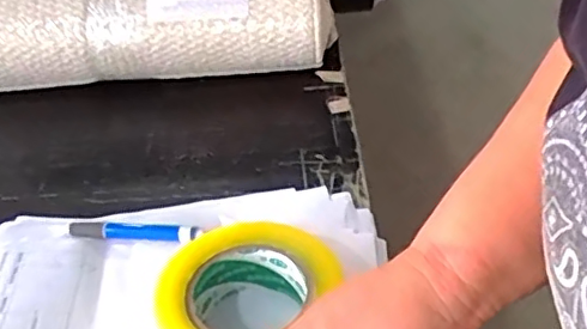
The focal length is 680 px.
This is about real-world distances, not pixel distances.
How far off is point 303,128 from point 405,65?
1533 mm

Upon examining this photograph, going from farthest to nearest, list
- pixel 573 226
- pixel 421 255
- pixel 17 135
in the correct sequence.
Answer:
pixel 17 135 > pixel 421 255 > pixel 573 226

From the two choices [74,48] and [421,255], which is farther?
[74,48]

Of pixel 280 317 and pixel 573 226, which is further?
pixel 280 317

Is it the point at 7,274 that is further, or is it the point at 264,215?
the point at 264,215

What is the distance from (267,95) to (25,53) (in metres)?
0.245

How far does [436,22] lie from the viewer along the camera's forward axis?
89.89 inches

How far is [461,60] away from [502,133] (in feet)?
6.680

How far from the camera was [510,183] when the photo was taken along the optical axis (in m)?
0.360

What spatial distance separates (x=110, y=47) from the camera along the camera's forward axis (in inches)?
26.74

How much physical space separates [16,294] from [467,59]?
209.0cm

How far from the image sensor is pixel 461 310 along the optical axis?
0.350 m

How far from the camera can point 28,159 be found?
641 millimetres

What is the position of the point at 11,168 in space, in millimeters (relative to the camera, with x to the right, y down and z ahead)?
(-261, 3, 630)

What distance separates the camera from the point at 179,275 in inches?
18.12

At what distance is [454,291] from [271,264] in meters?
0.170

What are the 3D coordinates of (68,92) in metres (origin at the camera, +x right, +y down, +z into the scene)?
(-0.236, -0.076, 0.717)

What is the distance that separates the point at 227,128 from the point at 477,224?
35.3cm

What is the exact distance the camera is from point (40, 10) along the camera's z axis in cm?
66.9

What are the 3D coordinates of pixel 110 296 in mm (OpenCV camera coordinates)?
(-136, 98, 507)

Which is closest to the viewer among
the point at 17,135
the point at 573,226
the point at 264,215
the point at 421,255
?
the point at 573,226

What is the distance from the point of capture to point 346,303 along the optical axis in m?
0.359

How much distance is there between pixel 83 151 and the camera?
647 millimetres
